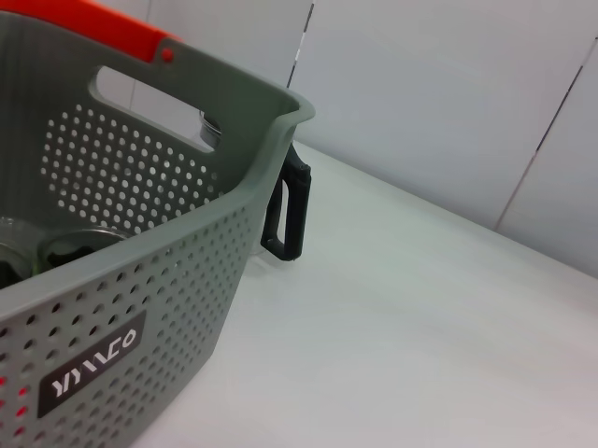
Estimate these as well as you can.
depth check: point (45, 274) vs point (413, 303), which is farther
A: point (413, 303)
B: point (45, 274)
A

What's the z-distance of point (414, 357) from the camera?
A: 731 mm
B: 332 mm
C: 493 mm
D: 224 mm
C

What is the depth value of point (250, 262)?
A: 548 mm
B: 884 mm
A

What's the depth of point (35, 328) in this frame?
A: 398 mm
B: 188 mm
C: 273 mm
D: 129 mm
B

